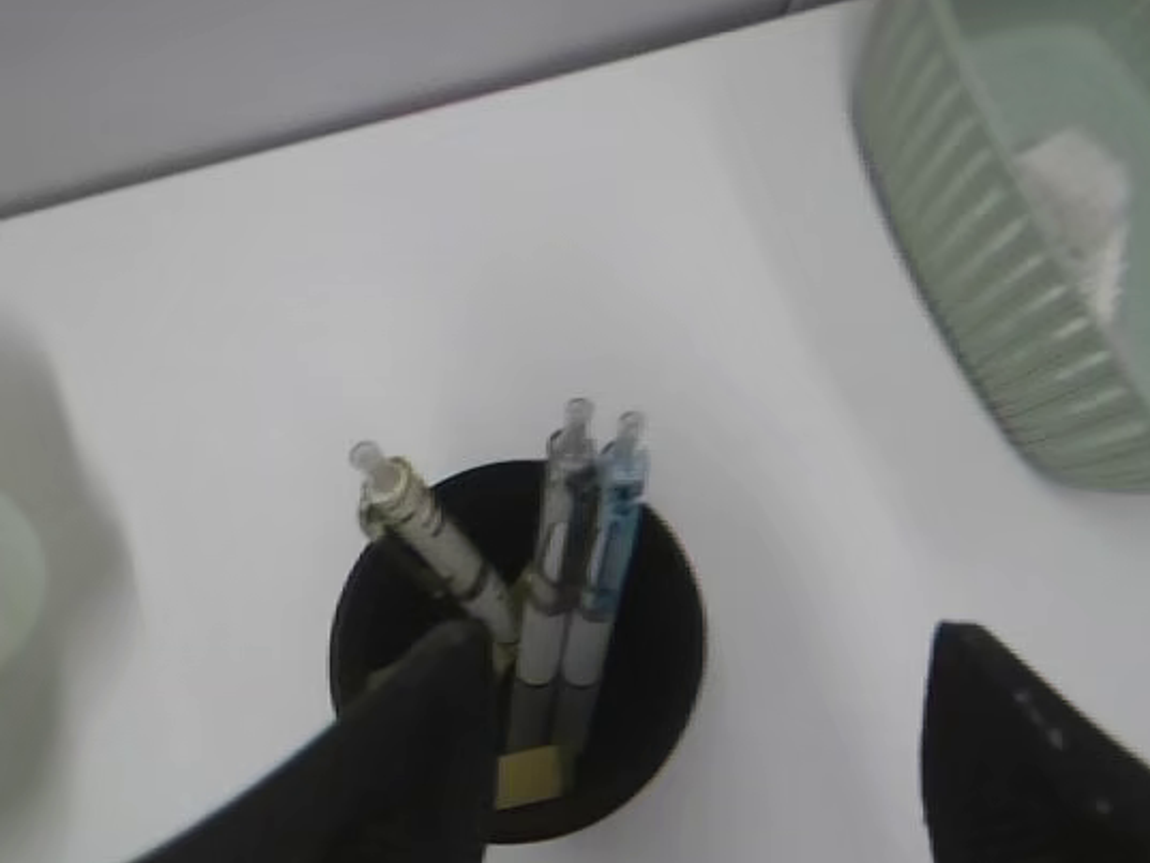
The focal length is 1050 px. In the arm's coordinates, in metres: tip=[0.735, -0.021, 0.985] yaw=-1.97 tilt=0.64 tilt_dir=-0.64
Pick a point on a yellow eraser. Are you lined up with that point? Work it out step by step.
Yellow eraser: at (530, 774)
Where the gripper would land if lowered straight down: (594, 687)
Error right in the picture ≈ -0.014 m
Error up in the picture ≈ -0.020 m
Picture right, in the arm's axes = (cos(yaw), sin(yaw)) = (cos(-1.97), sin(-1.97)) = (-0.389, -0.921)
Picture up, in the arm's axes = (-sin(yaw), cos(yaw)) = (0.921, -0.389)
Move = error right · picture right + error up · picture up = -0.014 · (-0.389, -0.921) + (-0.020) · (0.921, -0.389) = (-0.013, 0.021) m
Goal = tip + move = (0.735, -0.021) + (-0.013, 0.021) = (0.722, 0.000) m
Length of the move = √((-0.013)² + 0.021²) = 0.025 m
Lined up (within 0.02 m)? 0.025 ≥ 0.02, so no
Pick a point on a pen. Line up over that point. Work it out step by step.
Pen: at (397, 508)
Where the gripper would land if lowered straight down: (594, 687)
Error right in the picture ≈ -0.046 m
Error up in the picture ≈ 0.036 m
Picture right, in the arm's axes = (cos(yaw), sin(yaw)) = (cos(-1.97), sin(-1.97)) = (-0.389, -0.921)
Picture up, in the arm's axes = (-sin(yaw), cos(yaw)) = (0.921, -0.389)
Move = error right · picture right + error up · picture up = -0.046 · (-0.389, -0.921) + 0.036 · (0.921, -0.389) = (0.051, 0.028) m
Goal = tip + move = (0.735, -0.021) + (0.051, 0.028) = (0.786, 0.007) m
Length of the move = √(0.051² + 0.028²) = 0.058 m
Lined up before moving (within 0.02 m)? 0.058 ≥ 0.02, so no
